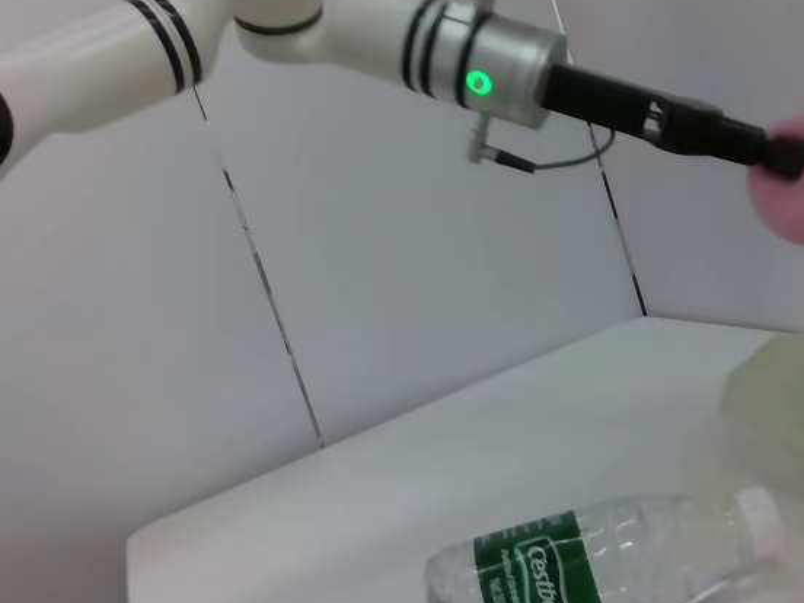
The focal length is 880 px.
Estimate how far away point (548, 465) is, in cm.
69.3
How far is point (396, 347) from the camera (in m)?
0.956
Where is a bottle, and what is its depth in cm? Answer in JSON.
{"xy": [632, 551], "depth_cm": 43.4}
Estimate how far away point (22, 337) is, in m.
0.826
